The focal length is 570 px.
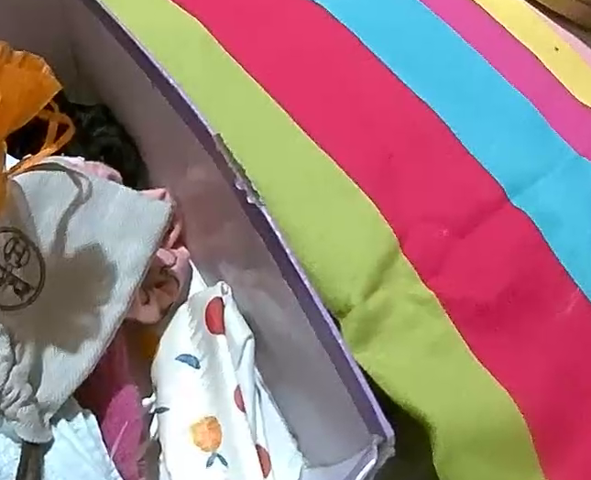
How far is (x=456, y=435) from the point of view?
6.74 inches

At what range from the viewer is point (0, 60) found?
15.0 centimetres

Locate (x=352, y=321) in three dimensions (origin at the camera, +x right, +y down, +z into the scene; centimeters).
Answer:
(1.9, 2.6, 18.2)

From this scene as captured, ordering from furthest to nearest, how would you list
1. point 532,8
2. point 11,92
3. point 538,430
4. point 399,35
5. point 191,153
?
point 532,8 > point 399,35 > point 191,153 > point 538,430 > point 11,92

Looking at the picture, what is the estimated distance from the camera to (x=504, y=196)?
0.741 ft

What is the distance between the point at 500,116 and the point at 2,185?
21.5cm

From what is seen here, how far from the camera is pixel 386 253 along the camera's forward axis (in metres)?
0.20

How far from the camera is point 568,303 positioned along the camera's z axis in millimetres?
206

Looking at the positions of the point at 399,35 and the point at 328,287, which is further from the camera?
the point at 399,35

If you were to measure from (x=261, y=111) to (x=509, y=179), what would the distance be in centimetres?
10.8

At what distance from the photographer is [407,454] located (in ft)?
0.55

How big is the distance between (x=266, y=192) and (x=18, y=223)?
0.09 metres

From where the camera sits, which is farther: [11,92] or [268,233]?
[268,233]

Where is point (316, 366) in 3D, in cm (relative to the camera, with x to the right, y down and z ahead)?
(0.7, 4.1, 18.2)

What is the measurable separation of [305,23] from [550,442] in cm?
20.9

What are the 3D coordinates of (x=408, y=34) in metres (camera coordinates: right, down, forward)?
(0.061, -0.106, 0.275)

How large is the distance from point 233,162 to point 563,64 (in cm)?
22.2

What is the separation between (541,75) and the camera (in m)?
0.28

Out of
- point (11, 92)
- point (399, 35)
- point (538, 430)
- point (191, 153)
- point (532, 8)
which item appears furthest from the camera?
point (532, 8)

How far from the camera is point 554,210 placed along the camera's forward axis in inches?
9.02

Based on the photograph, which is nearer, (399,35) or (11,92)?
(11,92)

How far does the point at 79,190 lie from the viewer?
0.20 m

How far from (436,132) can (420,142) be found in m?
0.01
